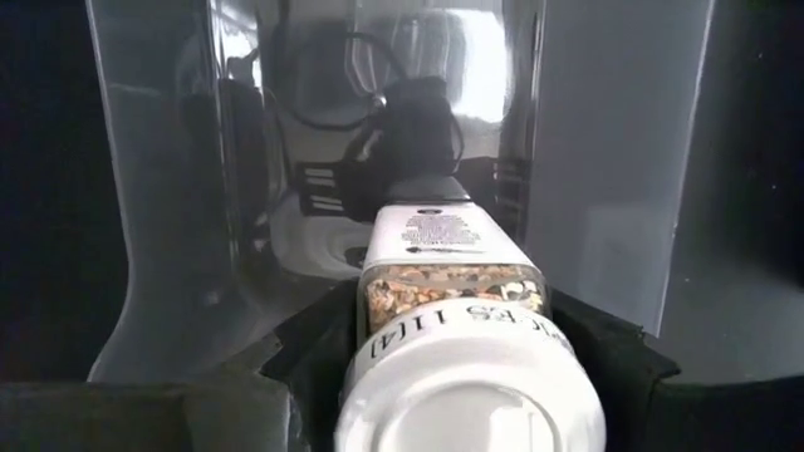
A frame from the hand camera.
the white-lidded jar near (455,339) distance from fingertips (mm) = 47
